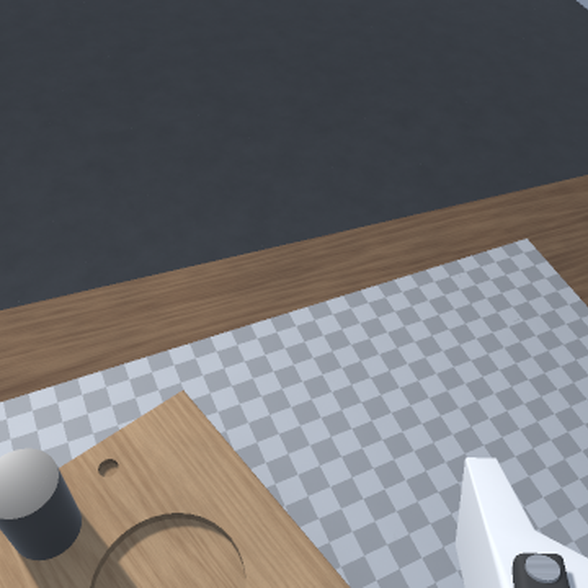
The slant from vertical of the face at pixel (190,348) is 89 degrees.
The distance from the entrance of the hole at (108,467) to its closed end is 4 millimetres.
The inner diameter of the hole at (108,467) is 7 millimetres.
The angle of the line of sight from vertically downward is 40 degrees.
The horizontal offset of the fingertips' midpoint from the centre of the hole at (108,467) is 78 millimetres.
